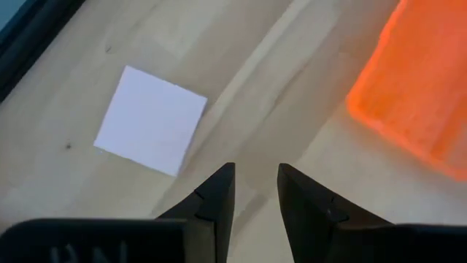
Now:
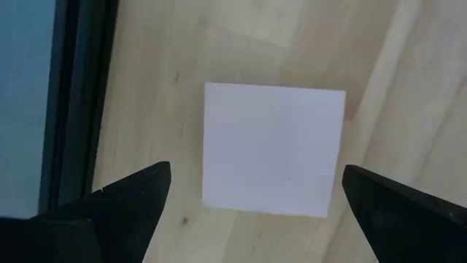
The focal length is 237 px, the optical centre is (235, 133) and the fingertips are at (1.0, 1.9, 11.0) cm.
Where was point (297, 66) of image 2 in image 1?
[183, 72]
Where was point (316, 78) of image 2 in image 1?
[190, 82]
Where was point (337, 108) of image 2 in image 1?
[199, 107]
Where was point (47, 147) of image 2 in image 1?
out of view
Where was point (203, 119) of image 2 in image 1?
[115, 88]
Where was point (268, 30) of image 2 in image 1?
[173, 46]
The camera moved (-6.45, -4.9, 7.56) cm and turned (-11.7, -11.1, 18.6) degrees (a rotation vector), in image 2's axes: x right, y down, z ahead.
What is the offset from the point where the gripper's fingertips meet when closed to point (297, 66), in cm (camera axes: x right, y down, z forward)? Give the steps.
In image 1: (183, 72)
Lens distortion: small
With the camera's turn undone = (183, 72) rotated by (11.7, 11.1, -18.6) degrees = (202, 34)
Parallax in x = 202 - 297 = -95 px
Pixels from centre = 202 - 235 = -33 px
Depth = (focal length · move right - pixels from centre · move ahead) / parallax = (237 · (-6.45) - (-33) · 7.56) / (-95) = (-1528.65 - (-249.48)) / (-95) = -1279.17 / (-95) = 13.5 cm
Right of the camera = (x - centre x) · depth / focal length = (297 - 235) · 13.5 / 237 = 3.5 cm
Down from the camera = (y - centre y) · depth / focal length = (66 - 133) · 13.5 / 237 = -3.8 cm
From the fingertips = (right, down, depth) - fingertips = (3.5, -3.8, 13.5) - (1.0, 1.9, 11.0) = (2.5, -5.7, 2.5) cm
Would the fingertips close on that exact spot? no
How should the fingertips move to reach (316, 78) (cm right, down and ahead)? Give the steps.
In image 1: (190, 82)
Lens distortion: small
With the camera's turn undone = (190, 82) rotated by (11.7, 11.1, -18.6) degrees = (212, 42)
Parallax in x = 212 - 316 = -104 px
Pixels from centre = 212 - 235 = -23 px
Depth = (focal length · move right - pixels from centre · move ahead) / parallax = (237 · (-6.45) - (-23) · 7.56) / (-104) = (-1528.65 - (-173.88)) / (-104) = -1354.77 / (-104) = 13.0 cm
Right of the camera = (x - centre x) · depth / focal length = (316 - 235) · 13.0 / 237 = 4.4 cm
Down from the camera = (y - centre y) · depth / focal length = (78 - 133) · 13.0 / 237 = -3.0 cm
From the fingertips = (right, down, depth) - fingertips = (4.4, -3.0, 13.0) - (1.0, 1.9, 11.0) = (3.4, -4.9, 2.0) cm
Would the fingertips close on that exact spot? no
